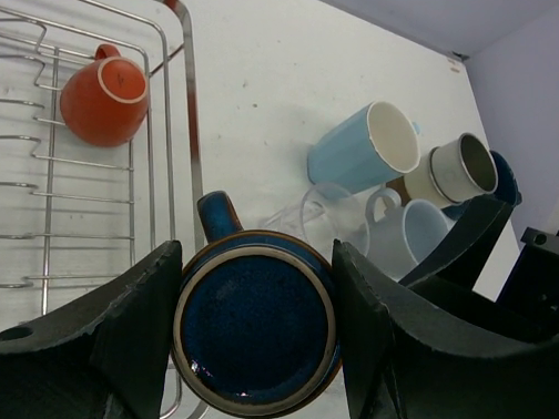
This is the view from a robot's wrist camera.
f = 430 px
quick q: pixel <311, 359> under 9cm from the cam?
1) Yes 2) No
2) No
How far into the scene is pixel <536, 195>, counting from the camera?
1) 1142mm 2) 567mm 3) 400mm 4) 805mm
4) 805mm
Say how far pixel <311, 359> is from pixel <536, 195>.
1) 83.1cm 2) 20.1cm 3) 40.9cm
1) 83.1cm
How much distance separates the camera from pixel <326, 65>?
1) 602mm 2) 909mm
1) 602mm
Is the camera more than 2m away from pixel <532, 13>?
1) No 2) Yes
1) No
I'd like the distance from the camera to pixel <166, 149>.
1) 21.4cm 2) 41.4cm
2) 41.4cm
